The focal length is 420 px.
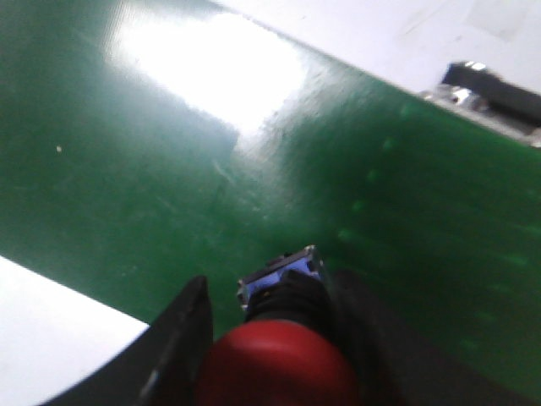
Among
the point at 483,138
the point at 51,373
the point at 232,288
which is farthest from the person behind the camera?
the point at 51,373

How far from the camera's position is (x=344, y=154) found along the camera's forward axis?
0.605 ft

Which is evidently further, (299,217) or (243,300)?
(299,217)

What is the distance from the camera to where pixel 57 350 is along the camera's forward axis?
0.291 m

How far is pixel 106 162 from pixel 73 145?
0.056ft

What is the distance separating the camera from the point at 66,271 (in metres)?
0.205

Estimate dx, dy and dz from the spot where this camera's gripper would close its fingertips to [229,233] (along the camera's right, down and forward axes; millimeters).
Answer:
(-21, -13, 79)

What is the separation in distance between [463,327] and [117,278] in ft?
0.536

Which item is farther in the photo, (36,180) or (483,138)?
(36,180)

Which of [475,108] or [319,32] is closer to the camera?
[475,108]

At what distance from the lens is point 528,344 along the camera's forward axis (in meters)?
0.189

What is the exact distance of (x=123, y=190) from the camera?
197 millimetres

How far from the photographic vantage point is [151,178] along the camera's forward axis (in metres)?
0.195

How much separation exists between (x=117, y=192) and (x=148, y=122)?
0.119 feet

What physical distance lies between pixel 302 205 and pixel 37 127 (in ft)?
0.423

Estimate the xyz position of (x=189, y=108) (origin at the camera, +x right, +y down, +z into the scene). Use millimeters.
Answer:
(-35, -38, 189)

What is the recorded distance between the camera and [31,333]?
0.955ft

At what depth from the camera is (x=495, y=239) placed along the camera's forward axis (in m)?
0.184

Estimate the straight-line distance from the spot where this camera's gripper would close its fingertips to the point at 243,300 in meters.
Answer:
0.016

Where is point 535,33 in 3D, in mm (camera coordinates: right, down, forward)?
(146, -87, 228)

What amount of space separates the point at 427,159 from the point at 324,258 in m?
0.063

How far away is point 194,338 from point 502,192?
0.150m

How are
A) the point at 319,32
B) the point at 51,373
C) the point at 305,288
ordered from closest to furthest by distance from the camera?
the point at 305,288 < the point at 319,32 < the point at 51,373

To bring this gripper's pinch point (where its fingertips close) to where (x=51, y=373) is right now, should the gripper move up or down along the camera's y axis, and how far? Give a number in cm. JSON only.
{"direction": "down", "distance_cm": 9.4}

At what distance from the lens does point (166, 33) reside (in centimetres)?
18.5

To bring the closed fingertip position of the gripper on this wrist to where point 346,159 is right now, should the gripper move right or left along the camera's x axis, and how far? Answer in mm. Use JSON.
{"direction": "right", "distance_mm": 32}

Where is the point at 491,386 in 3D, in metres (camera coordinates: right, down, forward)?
(0.034, 0.030, 0.064)
